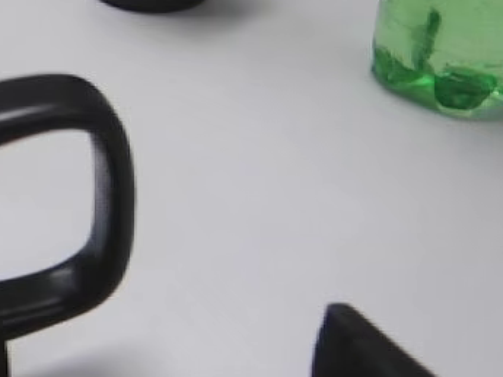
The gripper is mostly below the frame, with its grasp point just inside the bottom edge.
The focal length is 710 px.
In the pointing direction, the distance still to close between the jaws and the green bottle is 5.6 inches.
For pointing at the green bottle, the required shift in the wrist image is up.
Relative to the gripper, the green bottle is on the right.
